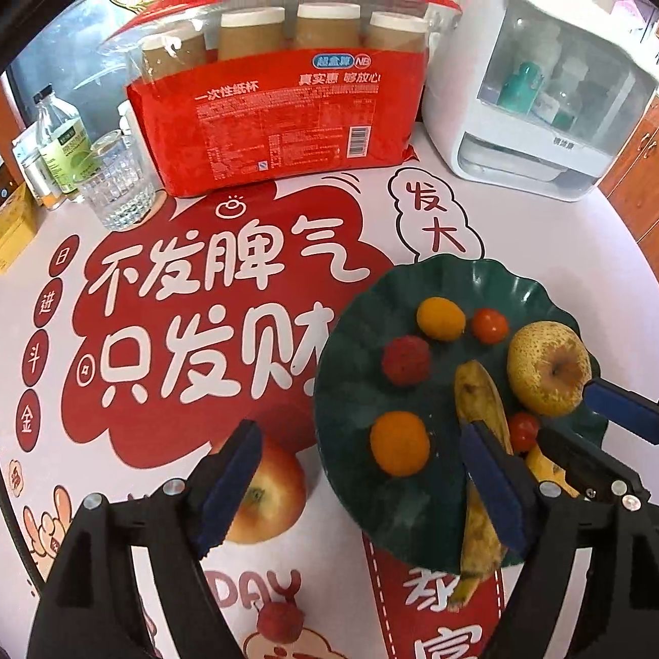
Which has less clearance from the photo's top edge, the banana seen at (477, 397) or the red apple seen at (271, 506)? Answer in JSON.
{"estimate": "the banana"}
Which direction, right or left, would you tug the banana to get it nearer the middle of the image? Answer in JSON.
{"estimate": "left"}
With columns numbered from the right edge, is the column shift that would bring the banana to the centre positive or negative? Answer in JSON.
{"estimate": "positive"}
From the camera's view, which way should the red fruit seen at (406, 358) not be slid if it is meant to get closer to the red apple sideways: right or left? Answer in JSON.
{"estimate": "right"}
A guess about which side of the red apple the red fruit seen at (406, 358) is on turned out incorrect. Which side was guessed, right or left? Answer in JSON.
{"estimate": "left"}
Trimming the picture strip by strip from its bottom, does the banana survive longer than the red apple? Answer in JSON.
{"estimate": "yes"}
